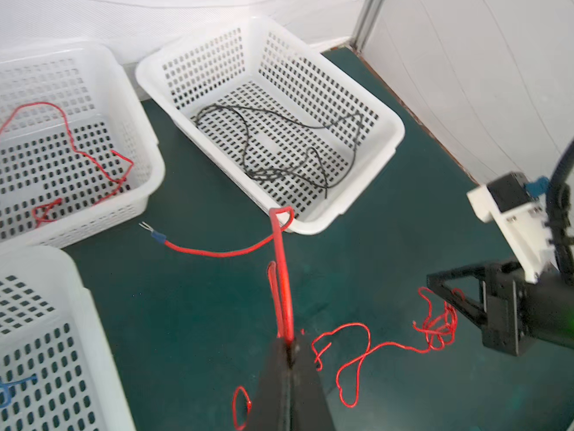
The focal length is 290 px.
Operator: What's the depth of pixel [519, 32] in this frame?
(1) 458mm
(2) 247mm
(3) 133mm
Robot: 1
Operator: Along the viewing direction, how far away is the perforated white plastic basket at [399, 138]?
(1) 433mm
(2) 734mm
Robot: 1
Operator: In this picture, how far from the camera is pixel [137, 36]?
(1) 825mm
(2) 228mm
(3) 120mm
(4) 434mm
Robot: 4
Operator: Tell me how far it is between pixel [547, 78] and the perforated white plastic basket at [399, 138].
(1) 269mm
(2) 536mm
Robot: 1
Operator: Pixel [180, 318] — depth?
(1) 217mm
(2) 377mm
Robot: 2
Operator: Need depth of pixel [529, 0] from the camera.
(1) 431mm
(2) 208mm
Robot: 1
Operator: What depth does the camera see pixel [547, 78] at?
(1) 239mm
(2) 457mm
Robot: 2
